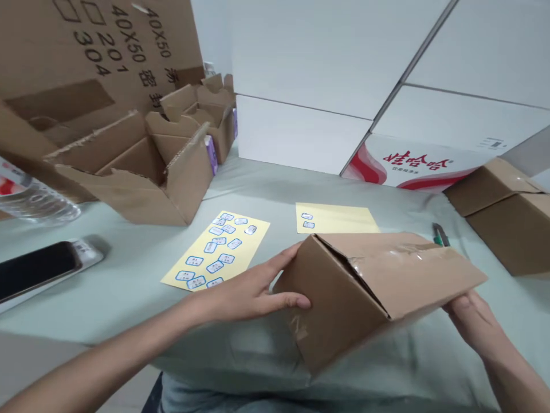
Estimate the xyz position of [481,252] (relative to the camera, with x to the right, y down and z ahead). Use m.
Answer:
(0.499, 0.147, 0.415)

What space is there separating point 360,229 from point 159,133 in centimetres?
52.8

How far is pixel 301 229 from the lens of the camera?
414 millimetres

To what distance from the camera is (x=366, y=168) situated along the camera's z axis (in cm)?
55.2

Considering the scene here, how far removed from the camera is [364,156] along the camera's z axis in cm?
51.4

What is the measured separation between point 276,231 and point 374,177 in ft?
1.359

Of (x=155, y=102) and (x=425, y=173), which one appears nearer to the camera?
(x=155, y=102)

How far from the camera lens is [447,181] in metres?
0.545

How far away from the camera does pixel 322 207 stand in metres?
0.477

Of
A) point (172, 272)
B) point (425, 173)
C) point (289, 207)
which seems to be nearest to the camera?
point (172, 272)

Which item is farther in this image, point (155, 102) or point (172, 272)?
point (155, 102)

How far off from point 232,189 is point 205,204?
0.091 m

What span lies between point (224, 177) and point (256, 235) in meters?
0.258

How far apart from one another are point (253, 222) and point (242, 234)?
0.045 meters

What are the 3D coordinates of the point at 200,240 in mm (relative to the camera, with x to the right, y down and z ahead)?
(-149, 90, 371)

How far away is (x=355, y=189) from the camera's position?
0.565m

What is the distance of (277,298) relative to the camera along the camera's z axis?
18.8 centimetres

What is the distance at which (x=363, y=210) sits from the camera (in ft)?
1.604

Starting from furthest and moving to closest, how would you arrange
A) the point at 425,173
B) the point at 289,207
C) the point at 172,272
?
the point at 425,173
the point at 289,207
the point at 172,272

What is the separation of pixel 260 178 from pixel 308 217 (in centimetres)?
21.5

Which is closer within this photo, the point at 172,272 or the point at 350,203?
the point at 172,272

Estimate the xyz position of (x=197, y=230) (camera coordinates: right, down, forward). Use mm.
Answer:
(-161, 67, 388)

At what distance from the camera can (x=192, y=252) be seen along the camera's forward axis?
1.146 feet
